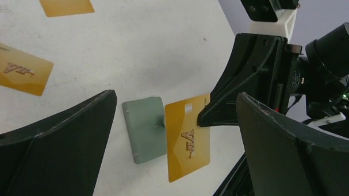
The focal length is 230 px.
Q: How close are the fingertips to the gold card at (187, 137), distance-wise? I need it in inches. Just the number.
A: 4
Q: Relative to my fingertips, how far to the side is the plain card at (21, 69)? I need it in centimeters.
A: left 21
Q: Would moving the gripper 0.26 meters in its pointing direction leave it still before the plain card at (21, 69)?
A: no
